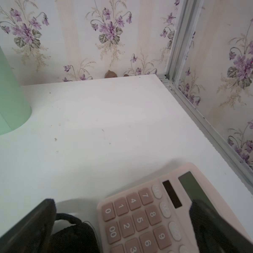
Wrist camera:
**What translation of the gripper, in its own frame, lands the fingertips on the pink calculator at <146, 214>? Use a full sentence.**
Relative to the jaws and in their own frame, the pink calculator at <146, 214> is 3 cm right, 8 cm down and 5 cm forward.

